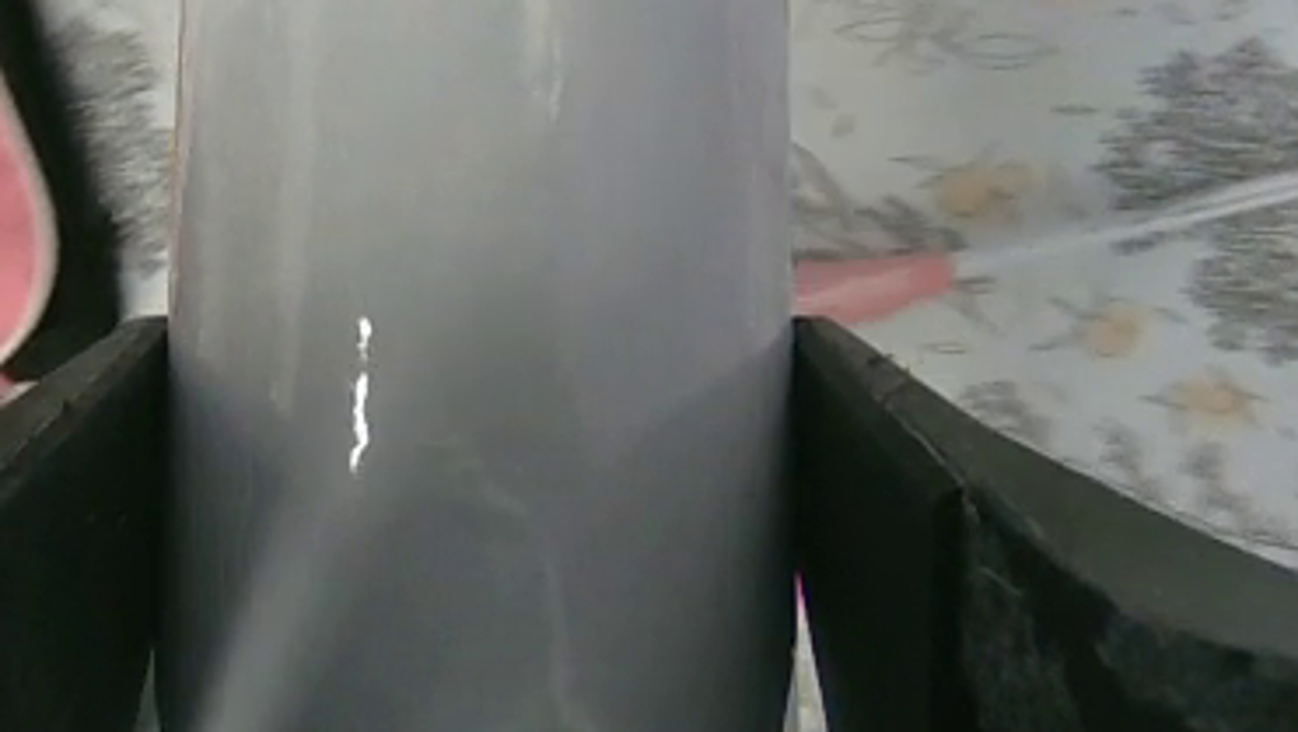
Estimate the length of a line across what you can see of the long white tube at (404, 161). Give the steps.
Actual size: about 5.7 cm
Edge pixels: (183, 161), (785, 161)
Apparent size = 785 - 183 = 602 px
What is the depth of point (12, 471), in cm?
9.8
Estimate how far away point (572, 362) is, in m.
0.115
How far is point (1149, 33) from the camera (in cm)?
32.9
